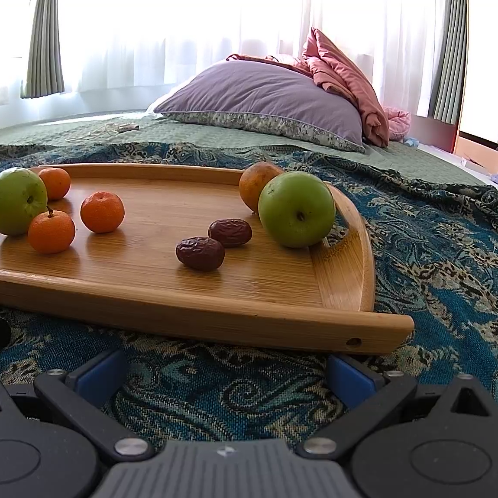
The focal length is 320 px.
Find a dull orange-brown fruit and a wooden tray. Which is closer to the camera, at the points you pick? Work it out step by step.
Dull orange-brown fruit: at (256, 176), depth ≈ 25.7 cm
Wooden tray: at (205, 303), depth ≈ 14.6 cm
Depths: 14.6 < 25.7
Answer: wooden tray
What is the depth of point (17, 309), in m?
0.16
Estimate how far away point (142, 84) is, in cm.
143.2
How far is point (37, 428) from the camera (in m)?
0.06
